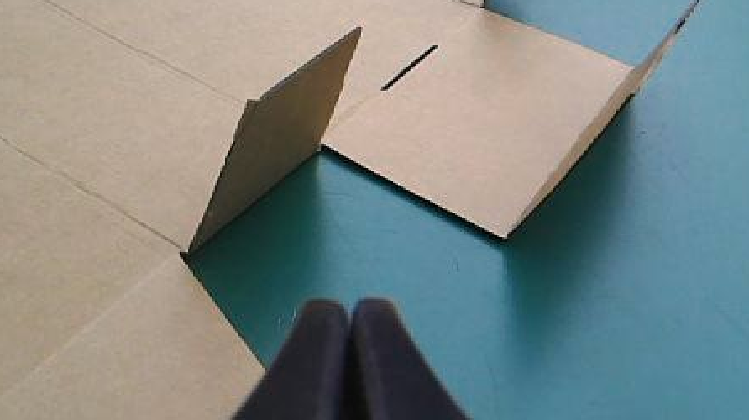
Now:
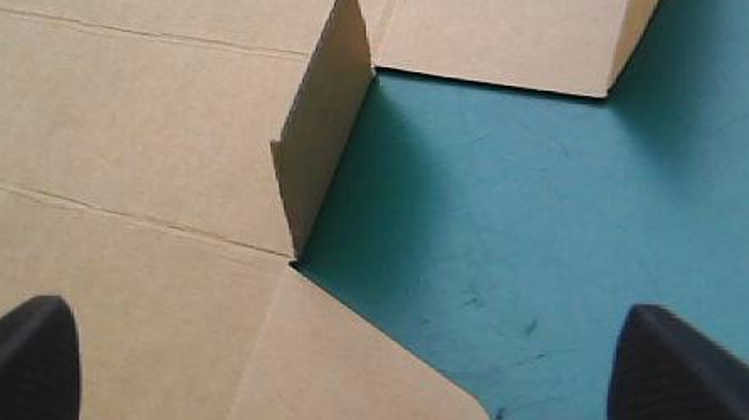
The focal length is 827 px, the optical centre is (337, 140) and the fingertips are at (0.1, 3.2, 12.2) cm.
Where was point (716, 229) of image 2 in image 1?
[560, 366]
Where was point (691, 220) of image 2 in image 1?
[542, 352]
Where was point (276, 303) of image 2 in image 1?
[151, 278]
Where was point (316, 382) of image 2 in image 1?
[157, 353]
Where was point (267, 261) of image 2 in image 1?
[159, 244]
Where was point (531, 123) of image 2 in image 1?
[436, 235]
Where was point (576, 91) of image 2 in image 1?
[483, 225]
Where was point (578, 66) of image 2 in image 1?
[491, 209]
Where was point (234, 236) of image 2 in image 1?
[136, 214]
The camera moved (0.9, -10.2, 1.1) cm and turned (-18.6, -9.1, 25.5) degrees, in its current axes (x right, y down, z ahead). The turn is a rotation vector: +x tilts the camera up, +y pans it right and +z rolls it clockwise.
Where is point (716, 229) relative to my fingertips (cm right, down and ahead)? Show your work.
Match in image 1: (560, 366)
Lens distortion: small
With the camera's turn undone = (560, 366) rotated by (18.6, 9.1, -25.5) degrees = (721, -47)
Parallax in y = -47 - 229 = -276 px
Pixels from centre = -47 - 140 = -187 px
Depth = (focal length * move down - pixels from centre * move ahead) / parallax = (827 * (-10.2) - (-187) * 1.1) / (-276) = (-8435.4 - (-205.7)) / (-276) = -8229.7 / (-276) = 29.8 cm
Right of the camera ≈ 13.5 cm
Down from the camera ≈ 3.2 cm
From the fingertips = (right, down, depth) - fingertips = (13.5, 3.2, 29.8) - (0.1, 3.2, 12.2) = (13.4, 0.0, 17.6) cm
Between the fingers? no
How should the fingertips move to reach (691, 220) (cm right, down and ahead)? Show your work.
Match in image 1: (542, 352)
Lens distortion: small
With the camera's turn undone = (542, 352) rotated by (18.6, 9.1, -25.5) degrees = (698, -52)
Parallax in y = -52 - 220 = -272 px
Pixels from centre = -52 - 140 = -192 px
Depth = (focal length * move down - pixels from centre * move ahead) / parallax = (827 * (-10.2) - (-192) * 1.1) / (-272) = (-8435.4 - (-211.2)) / (-272) = -8224.2 / (-272) = 30.2 cm
Right of the camera ≈ 12.8 cm
Down from the camera ≈ 2.9 cm
From the fingertips = (right, down, depth) - fingertips = (12.8, 2.9, 30.2) - (0.1, 3.2, 12.2) = (12.7, -0.3, 18.0) cm
Between the fingers? no
